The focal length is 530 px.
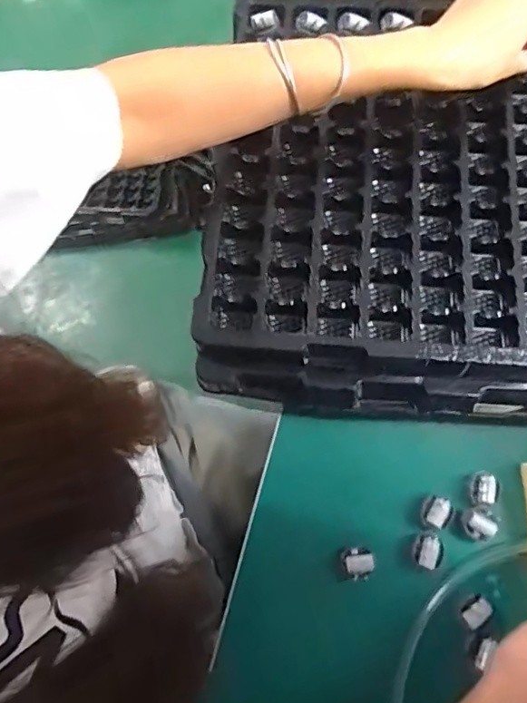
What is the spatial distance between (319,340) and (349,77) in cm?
18.9

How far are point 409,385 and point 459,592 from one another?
170mm

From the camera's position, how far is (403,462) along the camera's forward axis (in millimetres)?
459

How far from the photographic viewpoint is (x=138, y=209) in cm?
121.0

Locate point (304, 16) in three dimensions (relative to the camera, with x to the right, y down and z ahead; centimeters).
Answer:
(4.0, -30.8, 47.0)

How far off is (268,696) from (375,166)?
0.421m

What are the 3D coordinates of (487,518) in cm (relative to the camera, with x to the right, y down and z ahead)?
(18.1, 13.2, 42.1)

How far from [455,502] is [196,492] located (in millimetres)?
251

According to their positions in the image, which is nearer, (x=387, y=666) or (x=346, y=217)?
(x=387, y=666)

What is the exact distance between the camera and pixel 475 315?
1.295 ft

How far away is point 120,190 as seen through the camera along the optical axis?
1226 millimetres

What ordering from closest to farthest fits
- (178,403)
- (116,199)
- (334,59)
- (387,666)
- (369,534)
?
1. (334,59)
2. (387,666)
3. (369,534)
4. (178,403)
5. (116,199)

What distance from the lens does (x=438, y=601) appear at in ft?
1.386

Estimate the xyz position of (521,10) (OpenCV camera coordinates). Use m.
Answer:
(0.192, -0.252, 0.366)

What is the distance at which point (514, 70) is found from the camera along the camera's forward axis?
1.299 ft

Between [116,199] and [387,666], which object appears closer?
[387,666]

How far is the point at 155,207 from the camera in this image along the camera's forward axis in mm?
1210

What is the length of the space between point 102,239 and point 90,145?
39.73 inches

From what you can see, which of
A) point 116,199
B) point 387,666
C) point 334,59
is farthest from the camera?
point 116,199

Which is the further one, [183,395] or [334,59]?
[183,395]

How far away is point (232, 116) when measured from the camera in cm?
35.9

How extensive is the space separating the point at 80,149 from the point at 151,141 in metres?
0.064

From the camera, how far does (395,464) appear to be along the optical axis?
18.12 inches
